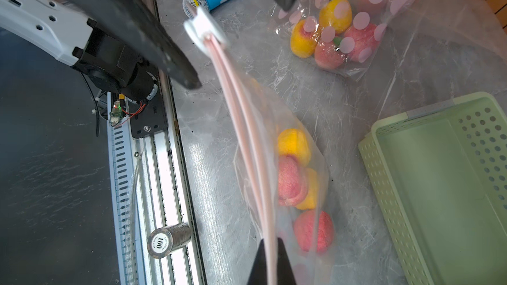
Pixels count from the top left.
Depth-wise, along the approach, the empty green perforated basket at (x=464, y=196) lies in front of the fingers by 8.3 in.
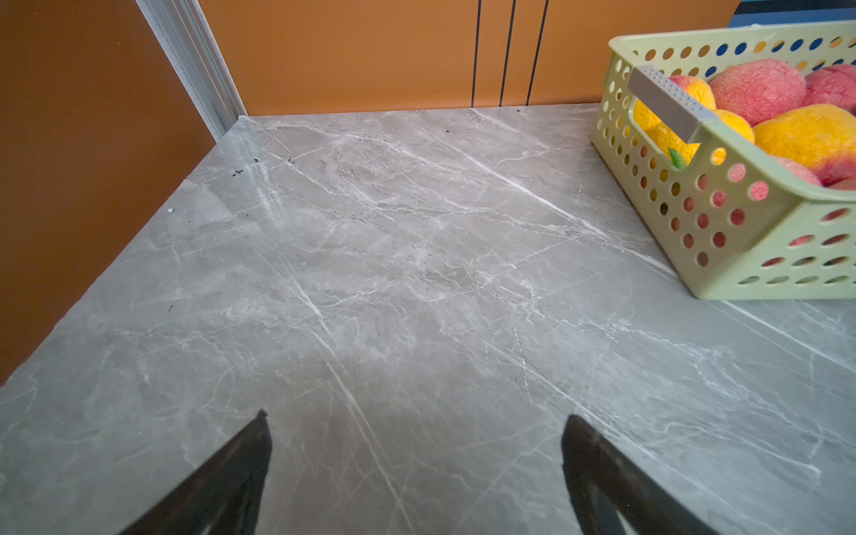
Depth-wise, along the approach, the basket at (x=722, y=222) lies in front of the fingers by 3.6 in.
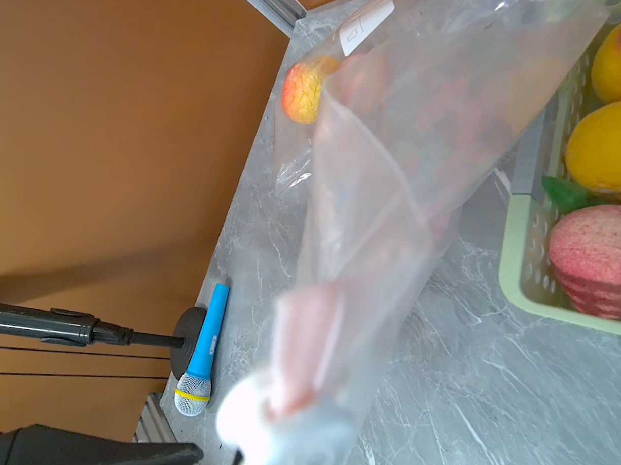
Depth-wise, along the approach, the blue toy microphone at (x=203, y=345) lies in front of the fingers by 12.4 in.
